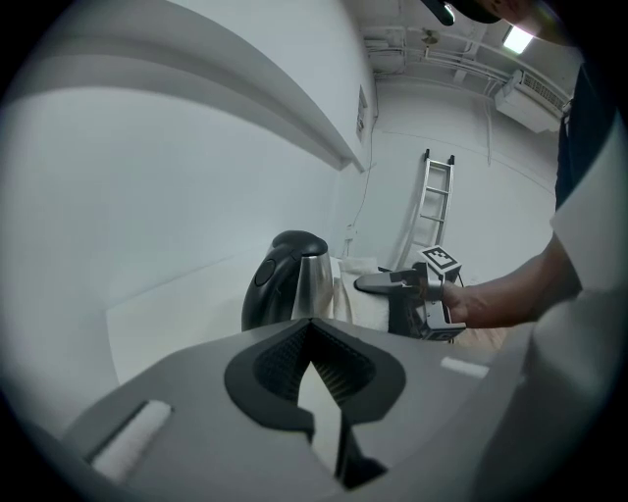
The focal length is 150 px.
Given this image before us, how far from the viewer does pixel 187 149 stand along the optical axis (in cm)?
29.1

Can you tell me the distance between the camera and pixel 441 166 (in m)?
1.390

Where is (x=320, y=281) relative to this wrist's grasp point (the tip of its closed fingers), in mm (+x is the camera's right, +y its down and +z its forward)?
(4, -6, 109)

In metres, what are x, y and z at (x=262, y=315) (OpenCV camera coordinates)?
(-0.057, 0.075, 0.158)

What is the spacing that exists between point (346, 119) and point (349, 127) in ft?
0.299

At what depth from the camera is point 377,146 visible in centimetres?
166.3

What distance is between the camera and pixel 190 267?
0.416 m

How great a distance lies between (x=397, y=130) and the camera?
4.900ft

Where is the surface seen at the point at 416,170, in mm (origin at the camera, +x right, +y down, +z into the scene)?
(1370, -1056, 1573)

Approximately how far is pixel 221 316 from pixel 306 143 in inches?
36.33

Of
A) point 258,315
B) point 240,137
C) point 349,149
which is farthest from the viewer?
point 349,149

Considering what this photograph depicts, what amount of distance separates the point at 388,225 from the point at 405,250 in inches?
16.69

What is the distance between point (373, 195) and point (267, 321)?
82.96 inches

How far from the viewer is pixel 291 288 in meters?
0.198

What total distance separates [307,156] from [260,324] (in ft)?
3.068

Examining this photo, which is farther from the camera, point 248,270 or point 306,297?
point 248,270

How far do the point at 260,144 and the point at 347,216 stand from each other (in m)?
1.508

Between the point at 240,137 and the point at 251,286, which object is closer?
the point at 251,286

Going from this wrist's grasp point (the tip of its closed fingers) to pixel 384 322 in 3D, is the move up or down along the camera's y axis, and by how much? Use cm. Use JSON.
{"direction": "down", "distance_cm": 6.5}

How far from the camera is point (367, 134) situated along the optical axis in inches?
58.37

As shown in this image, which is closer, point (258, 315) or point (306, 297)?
point (258, 315)

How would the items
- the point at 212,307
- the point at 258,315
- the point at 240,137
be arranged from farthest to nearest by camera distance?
the point at 240,137
the point at 212,307
the point at 258,315

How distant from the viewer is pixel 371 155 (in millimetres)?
1725

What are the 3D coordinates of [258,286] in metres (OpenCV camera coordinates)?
(-0.061, 0.042, 0.161)

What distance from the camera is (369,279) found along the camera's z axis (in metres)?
0.246

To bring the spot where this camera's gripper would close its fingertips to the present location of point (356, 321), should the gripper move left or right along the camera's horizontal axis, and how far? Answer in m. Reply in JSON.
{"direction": "right", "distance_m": 0.061}

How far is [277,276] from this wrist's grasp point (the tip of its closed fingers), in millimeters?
80
